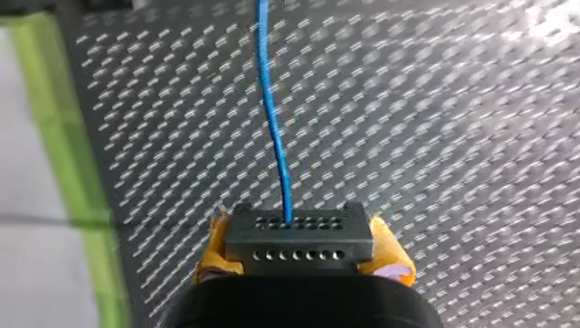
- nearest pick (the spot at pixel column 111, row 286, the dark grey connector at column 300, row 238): the dark grey connector at column 300, row 238
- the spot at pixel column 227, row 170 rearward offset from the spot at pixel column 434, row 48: 6.9 cm
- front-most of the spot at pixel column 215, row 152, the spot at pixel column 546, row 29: the spot at pixel column 546, row 29
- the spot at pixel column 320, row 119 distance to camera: 35.3 cm
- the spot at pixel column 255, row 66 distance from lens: 34.6 cm
